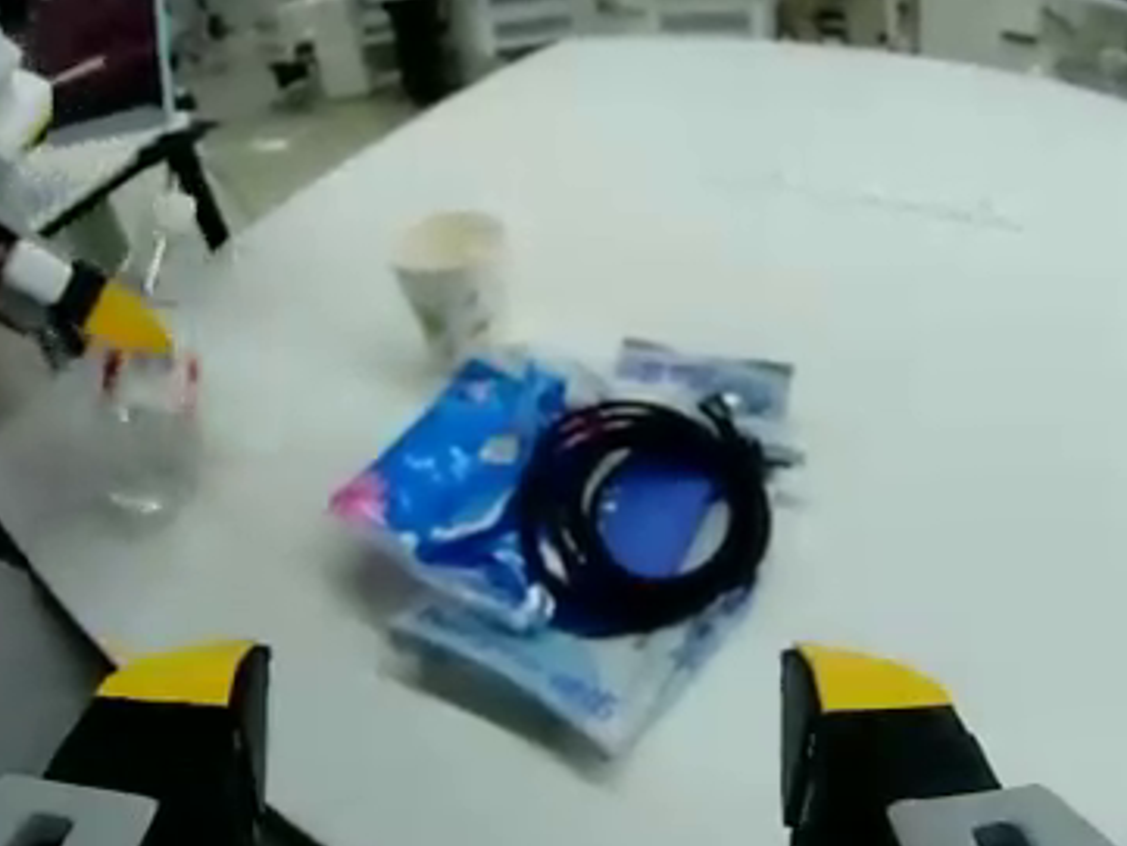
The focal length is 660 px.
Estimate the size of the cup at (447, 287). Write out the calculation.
True span ≈ 9.4 cm
Opposite edges: (447, 213), (447, 366)
Apparent span = 366 - 213 = 153 px
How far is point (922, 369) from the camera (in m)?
0.33
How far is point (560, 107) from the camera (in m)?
0.82
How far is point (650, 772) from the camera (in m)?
0.20
